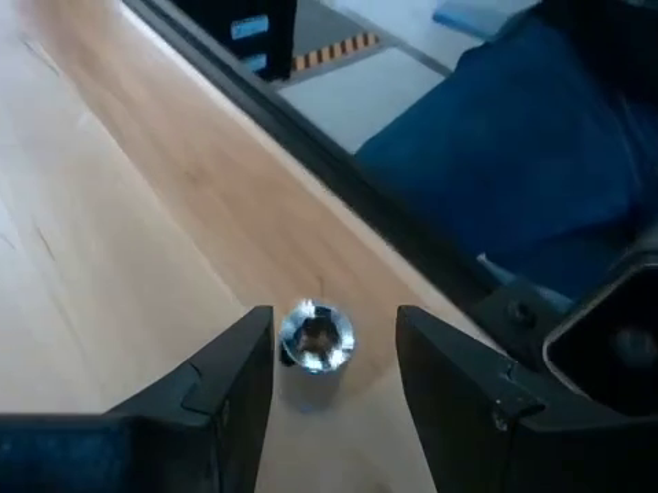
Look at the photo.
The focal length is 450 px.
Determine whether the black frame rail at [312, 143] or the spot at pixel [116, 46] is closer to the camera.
the black frame rail at [312, 143]
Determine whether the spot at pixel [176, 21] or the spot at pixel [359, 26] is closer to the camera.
the spot at pixel [176, 21]
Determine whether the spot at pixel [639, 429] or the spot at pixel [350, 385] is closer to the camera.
the spot at pixel [639, 429]
